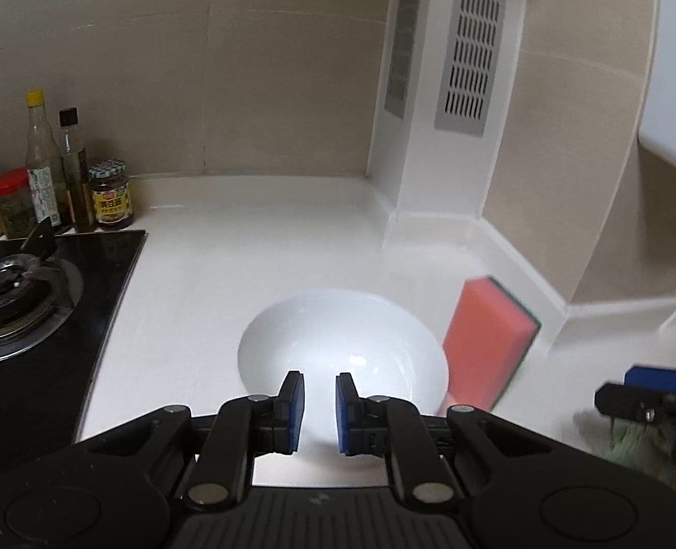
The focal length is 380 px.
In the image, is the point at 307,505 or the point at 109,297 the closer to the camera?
the point at 307,505

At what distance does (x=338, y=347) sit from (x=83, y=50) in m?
0.599

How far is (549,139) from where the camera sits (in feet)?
1.358

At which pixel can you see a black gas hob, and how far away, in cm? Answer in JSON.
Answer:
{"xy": [10, 317], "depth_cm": 30.6}

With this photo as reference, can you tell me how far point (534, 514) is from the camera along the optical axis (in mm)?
49

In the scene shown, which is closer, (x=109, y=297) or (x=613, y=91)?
(x=613, y=91)

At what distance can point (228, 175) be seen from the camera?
0.618 meters

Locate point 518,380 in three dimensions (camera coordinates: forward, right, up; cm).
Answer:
(37.1, 19.7, -11.2)

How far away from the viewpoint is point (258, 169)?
24.71 inches

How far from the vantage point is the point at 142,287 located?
1.392 ft

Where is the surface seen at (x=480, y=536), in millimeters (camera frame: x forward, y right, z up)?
(46, 23, -41)

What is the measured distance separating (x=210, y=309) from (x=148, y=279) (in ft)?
0.345

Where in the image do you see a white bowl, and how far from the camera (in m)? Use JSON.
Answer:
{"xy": [343, 342], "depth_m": 0.329}

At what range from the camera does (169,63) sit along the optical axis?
0.490 metres

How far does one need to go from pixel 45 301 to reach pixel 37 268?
1.73 inches

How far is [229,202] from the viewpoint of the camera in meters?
0.633

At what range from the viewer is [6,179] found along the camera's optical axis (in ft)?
1.428

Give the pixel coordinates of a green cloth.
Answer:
(630, 435)

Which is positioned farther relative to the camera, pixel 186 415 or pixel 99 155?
pixel 99 155

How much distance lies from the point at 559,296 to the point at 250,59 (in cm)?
55.4
